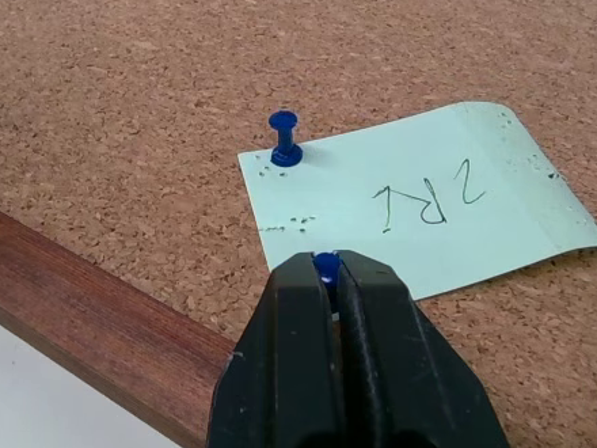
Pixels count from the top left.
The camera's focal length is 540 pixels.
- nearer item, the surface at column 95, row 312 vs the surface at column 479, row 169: The surface at column 95, row 312
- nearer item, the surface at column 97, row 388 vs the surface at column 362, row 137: The surface at column 97, row 388
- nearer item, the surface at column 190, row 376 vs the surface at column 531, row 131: The surface at column 190, row 376
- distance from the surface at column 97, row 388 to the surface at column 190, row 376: 25 mm
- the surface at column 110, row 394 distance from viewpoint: 103 mm
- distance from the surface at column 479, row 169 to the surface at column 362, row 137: 29 mm
